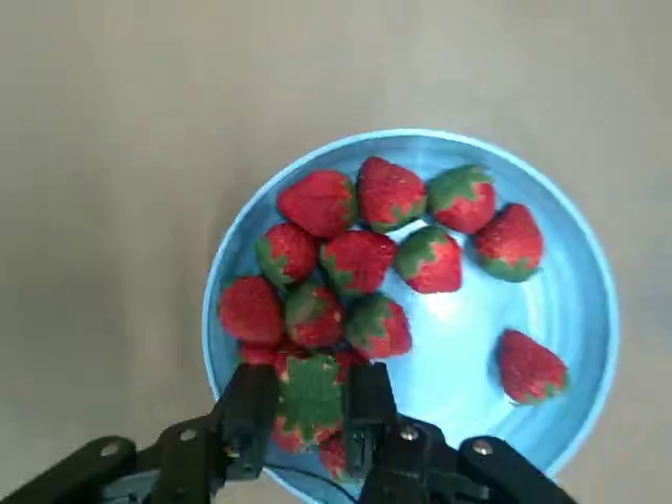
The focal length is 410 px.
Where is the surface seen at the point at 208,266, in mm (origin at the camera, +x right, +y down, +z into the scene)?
(-71, 5, 222)

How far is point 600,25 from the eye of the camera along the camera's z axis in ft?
0.639

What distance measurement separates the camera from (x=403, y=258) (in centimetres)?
19.0

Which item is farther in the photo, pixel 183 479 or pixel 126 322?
pixel 126 322

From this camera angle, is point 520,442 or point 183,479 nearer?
point 183,479

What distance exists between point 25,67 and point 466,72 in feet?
0.753

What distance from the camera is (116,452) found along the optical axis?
0.301ft

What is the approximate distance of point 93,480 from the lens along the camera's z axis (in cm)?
8.5

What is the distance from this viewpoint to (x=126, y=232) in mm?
222

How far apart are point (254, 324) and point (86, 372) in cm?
12.1

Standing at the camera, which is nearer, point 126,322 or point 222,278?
point 222,278

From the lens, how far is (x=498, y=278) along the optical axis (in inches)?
7.67

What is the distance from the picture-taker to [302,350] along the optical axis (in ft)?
0.642

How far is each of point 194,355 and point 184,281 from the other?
0.042 meters

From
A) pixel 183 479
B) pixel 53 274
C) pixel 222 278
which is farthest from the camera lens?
pixel 53 274

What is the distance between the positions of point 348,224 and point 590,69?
0.466ft

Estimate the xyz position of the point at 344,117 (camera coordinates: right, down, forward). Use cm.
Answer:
(0.3, -7.1, 20.7)

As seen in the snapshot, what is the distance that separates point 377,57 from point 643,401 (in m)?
0.230

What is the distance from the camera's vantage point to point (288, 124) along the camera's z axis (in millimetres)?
209

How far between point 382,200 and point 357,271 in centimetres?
3.4

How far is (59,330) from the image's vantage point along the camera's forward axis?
0.760 ft

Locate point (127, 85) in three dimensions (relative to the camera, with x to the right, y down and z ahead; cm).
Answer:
(-11.1, -9.0, 21.1)

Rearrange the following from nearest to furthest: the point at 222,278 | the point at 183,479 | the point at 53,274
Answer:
the point at 183,479 → the point at 222,278 → the point at 53,274
